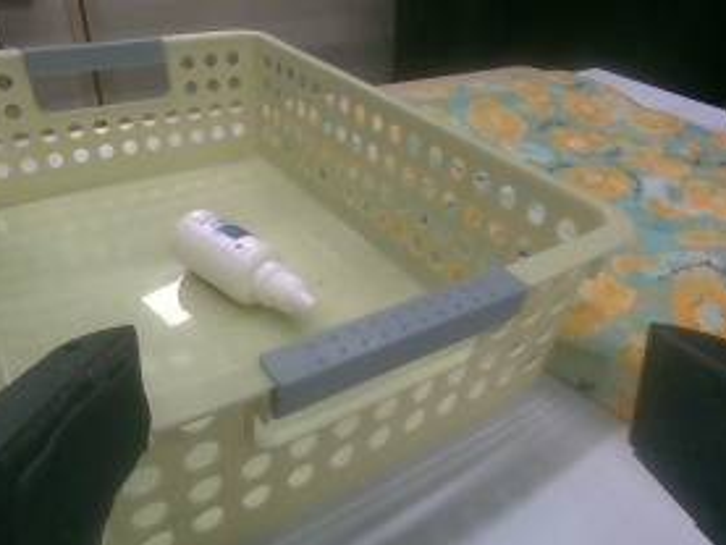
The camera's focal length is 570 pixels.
### I'm wondering how far the pale yellow perforated basket located at (x=433, y=218) is from the small white bottle located at (x=239, y=258). Round it. Reply in plain English.
The pale yellow perforated basket lies at a distance from the small white bottle of about 4 in.

### Is the breadth of the small white bottle smaller than 0.8 in?
No

